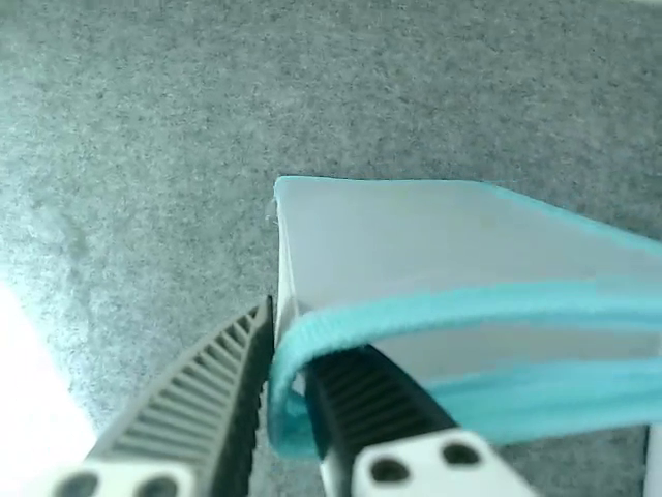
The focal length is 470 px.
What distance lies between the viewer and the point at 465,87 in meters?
0.302

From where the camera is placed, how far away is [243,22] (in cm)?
30.9

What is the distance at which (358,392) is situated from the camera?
9.4 cm

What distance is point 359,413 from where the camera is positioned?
0.088 metres

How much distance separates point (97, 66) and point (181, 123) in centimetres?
6.7

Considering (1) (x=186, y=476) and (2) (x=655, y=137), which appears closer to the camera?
(1) (x=186, y=476)

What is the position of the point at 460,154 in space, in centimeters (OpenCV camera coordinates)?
(8.2, -6.1, 29.3)

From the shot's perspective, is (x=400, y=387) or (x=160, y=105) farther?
(x=160, y=105)

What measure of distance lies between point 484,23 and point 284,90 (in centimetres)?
14.1

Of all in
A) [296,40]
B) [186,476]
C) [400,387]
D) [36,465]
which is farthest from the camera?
[296,40]

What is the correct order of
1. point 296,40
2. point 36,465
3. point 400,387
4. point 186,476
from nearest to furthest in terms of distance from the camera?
point 186,476
point 400,387
point 36,465
point 296,40

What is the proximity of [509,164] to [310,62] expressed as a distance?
14.2cm

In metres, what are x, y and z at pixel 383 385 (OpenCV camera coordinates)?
(0.011, 0.027, 0.096)

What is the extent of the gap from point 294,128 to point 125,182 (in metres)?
0.107

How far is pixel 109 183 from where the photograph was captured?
0.281 m

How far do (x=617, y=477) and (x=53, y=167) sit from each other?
0.372 meters

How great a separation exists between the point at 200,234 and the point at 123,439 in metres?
0.205

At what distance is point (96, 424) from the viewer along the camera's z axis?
253 millimetres

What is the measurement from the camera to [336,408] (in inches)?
3.56

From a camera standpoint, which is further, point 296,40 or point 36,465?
point 296,40

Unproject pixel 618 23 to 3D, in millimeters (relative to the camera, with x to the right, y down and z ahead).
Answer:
(194, -154, 315)

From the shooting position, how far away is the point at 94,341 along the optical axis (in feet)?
0.859

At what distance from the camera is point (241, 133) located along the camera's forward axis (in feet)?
0.954
